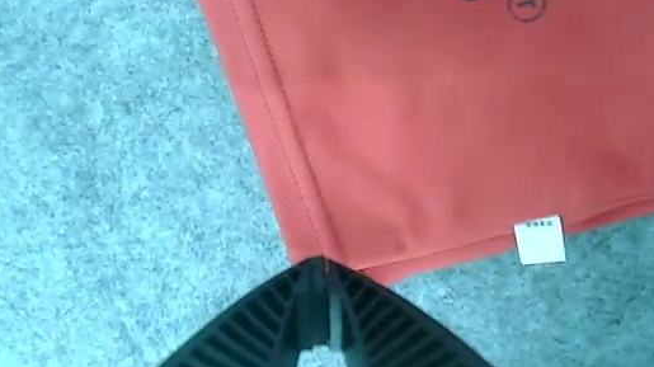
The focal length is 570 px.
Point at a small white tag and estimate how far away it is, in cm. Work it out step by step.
Position in the image: (539, 240)
Edges: (518, 247), (562, 238)
Size in pixels = sqrt((562 - 518)^2 + (247 - 238)^2) = 45 px
Real size: about 1.5 cm
Distance = focal length * real size / size in pixels = 570 * 1.5 / 45 = 19.0 cm
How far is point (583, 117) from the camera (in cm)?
18.4
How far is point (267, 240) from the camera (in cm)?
20.9
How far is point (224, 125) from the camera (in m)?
0.195
